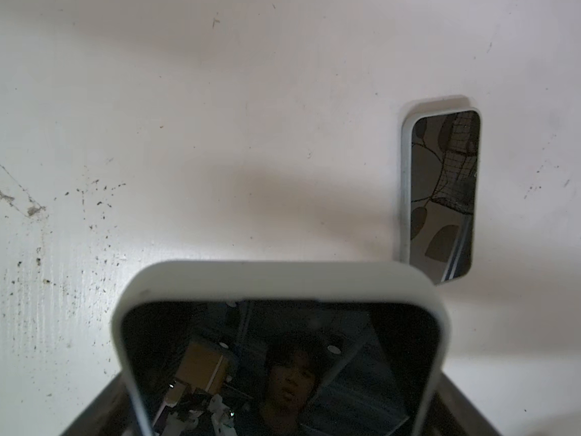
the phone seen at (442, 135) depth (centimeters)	28
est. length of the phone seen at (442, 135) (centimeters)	15
